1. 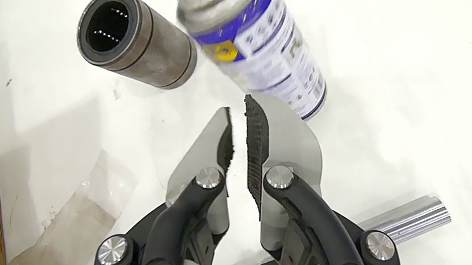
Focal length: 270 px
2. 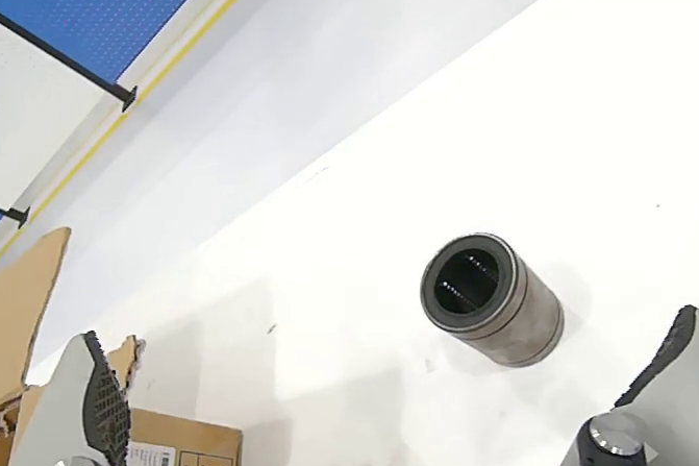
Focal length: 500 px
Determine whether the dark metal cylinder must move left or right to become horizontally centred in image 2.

left

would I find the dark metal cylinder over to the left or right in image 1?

left

